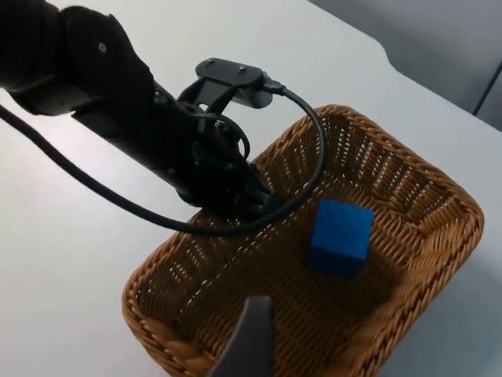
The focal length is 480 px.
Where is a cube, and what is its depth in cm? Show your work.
Pixel: (340, 236)
Opposite edges: (333, 272), (348, 204)
Size in pixels = √((348 - 333)² + (272 - 204)²) = 70 px
Actual size ≈ 6.6 cm
Depth = focal length × actual size / size in pixels = 480 × 6.6 / 70 = 45.3 cm
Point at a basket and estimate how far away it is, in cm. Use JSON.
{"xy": [440, 228], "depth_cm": 46.4}
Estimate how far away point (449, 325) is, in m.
0.452
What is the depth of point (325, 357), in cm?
42.5
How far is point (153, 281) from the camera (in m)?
0.412
